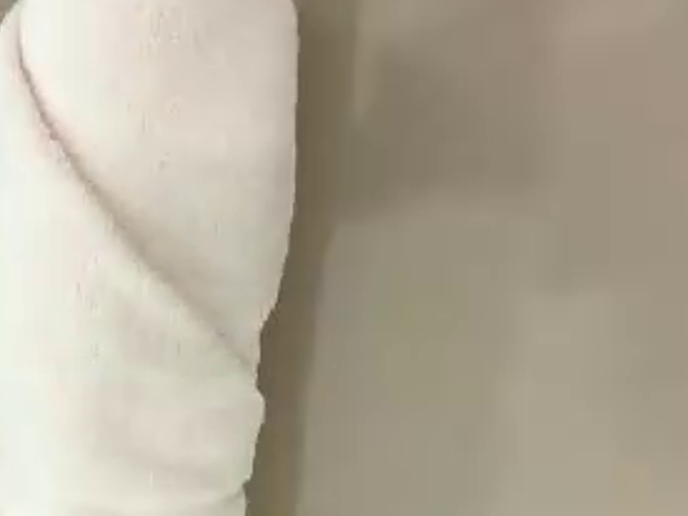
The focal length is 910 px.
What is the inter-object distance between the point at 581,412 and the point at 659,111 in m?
0.081

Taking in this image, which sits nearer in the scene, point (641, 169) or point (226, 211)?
point (226, 211)

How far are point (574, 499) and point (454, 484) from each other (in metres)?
0.035

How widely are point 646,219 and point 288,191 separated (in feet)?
0.298

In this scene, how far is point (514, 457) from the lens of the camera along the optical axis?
24.6 cm

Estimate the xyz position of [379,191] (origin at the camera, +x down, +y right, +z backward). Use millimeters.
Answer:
(-18, 9, -240)

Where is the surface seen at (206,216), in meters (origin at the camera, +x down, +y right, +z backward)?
(-0.009, -0.029, -0.193)

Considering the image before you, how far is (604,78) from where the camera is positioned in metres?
0.220

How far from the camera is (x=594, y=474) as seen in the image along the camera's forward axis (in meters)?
0.241

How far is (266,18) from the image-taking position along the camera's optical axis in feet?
0.642

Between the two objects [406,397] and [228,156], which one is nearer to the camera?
[228,156]

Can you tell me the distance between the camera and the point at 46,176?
181 mm

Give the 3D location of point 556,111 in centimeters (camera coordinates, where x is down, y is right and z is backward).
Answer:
(-3.7, 5.4, -22.5)

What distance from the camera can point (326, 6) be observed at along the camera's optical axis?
23.3 centimetres

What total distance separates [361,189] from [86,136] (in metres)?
0.083

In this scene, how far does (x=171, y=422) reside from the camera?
19.9 cm

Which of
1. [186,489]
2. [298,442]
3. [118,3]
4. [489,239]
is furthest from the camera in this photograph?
[298,442]

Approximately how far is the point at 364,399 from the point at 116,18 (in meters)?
0.127

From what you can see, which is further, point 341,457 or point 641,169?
point 341,457

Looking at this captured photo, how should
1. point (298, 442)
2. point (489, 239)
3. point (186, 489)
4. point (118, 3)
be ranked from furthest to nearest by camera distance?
point (298, 442) > point (489, 239) > point (186, 489) > point (118, 3)

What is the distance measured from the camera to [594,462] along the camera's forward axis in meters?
0.240

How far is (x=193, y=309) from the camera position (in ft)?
0.643
